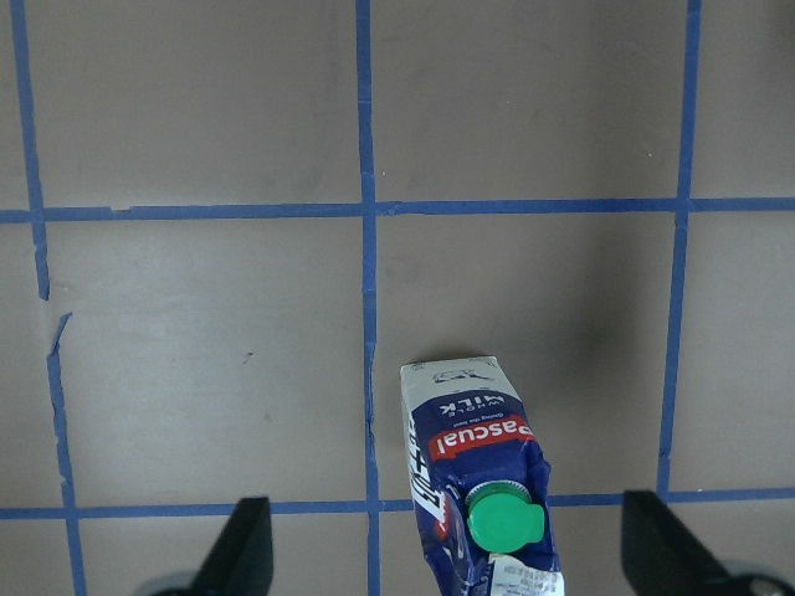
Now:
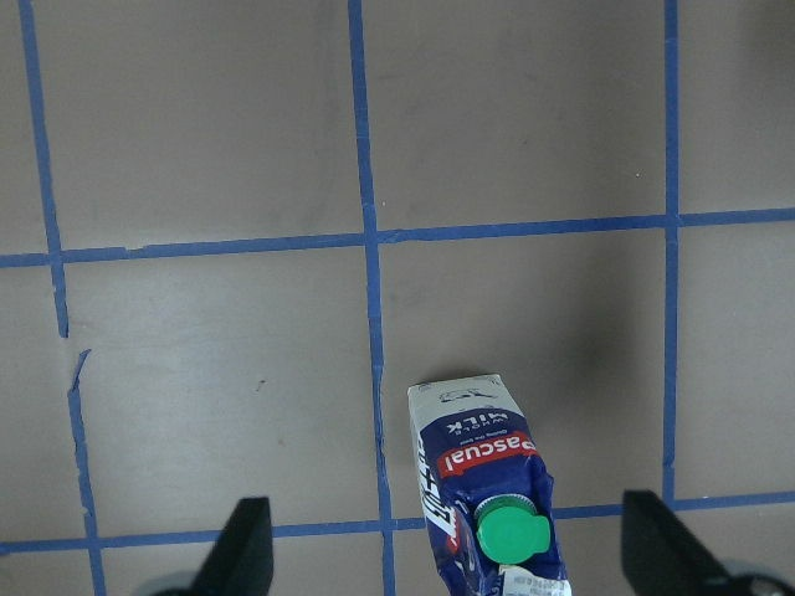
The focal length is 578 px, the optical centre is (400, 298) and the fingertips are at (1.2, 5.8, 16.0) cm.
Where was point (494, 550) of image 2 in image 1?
[485, 538]
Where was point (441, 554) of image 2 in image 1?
[429, 539]
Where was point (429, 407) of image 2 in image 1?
[421, 387]
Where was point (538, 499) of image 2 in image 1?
[533, 487]
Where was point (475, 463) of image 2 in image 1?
[468, 447]
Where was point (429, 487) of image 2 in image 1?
[418, 469]
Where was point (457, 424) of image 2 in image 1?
[451, 405]
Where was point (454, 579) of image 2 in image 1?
[441, 565]
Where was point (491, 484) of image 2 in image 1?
[484, 469]
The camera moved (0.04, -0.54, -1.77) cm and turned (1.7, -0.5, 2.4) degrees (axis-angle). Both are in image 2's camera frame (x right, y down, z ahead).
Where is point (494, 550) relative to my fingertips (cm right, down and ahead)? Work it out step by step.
Same point in image 1: (485, 538)
Lens distortion: small
Without the rotation = (485, 538) rotated by (-1.7, 0.5, -2.4) degrees = (502, 555)
Disparity in x = 502 − 494 = 8 px, too small to triangulate
Depth by eye ≈ 28.2 cm
Right of the camera = (x − centre x) × depth ÷ focal length = (494 − 400) × 28.2 ÷ 578 = 4.6 cm
Down from the camera = (y − centre y) × depth ÷ focal length = (550 − 298) × 28.2 ÷ 578 = 12.3 cm
From the fingertips = (right, down, depth) − fingertips = (4.6, 12.3, 28.2) − (1.2, 5.8, 16.0) = (3.4, 6.5, 12.2) cm
Would the fingertips close on that exact spot? no
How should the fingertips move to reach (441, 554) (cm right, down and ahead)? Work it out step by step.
Same point in image 1: (429, 539)
Lens distortion: small
Without the rotation = (429, 539) rotated by (-1.7, 0.5, -2.4) degrees = (445, 558)
Disparity in x = 445 − 441 = 4 px, too small to triangulate
Depth by eye ≈ 34.0 cm
Right of the camera = (x − centre x) × depth ÷ focal length = (441 − 400) × 34.0 ÷ 578 = 2.4 cm
Down from the camera = (y − centre y) × depth ÷ focal length = (554 − 298) × 34.0 ÷ 578 = 15.1 cm
From the fingertips = (right, down, depth) − fingertips = (2.4, 15.1, 34.0) − (1.2, 5.8, 16.0) = (1.2, 9.3, 18.0) cm
Would the fingertips close on that exact spot? no
